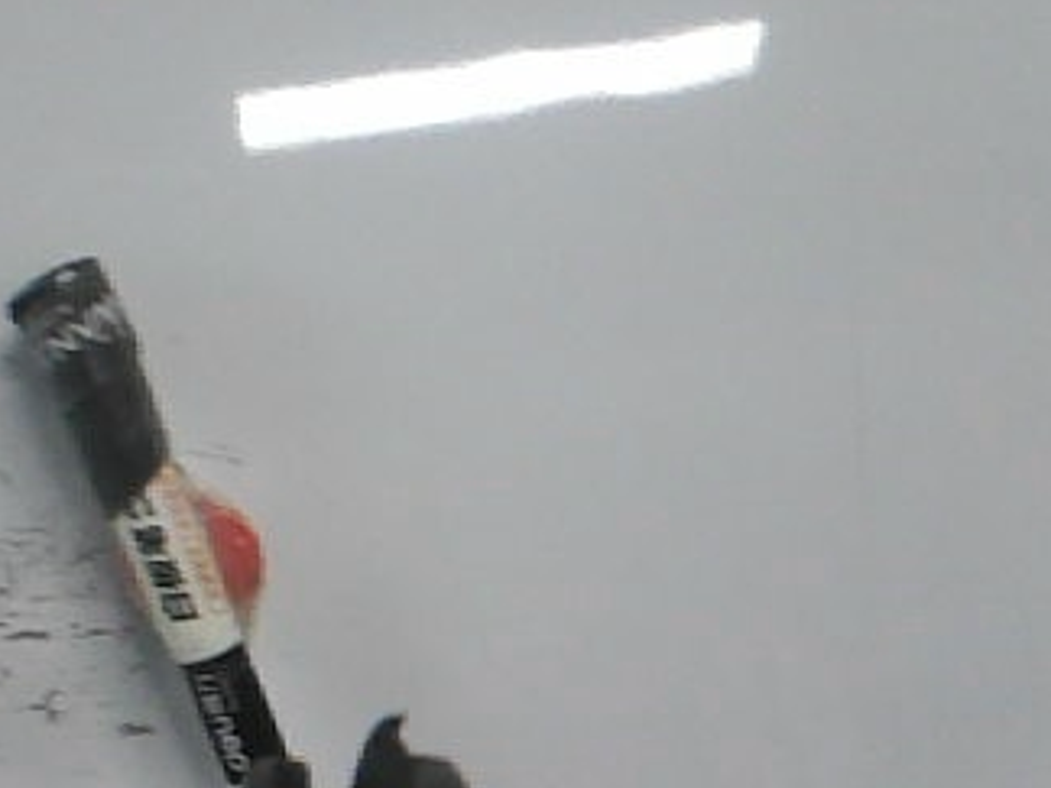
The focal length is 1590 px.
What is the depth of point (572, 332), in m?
0.346
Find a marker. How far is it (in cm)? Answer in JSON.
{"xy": [72, 316], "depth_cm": 30.3}
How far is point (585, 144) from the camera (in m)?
0.338
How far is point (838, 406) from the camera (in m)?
0.356
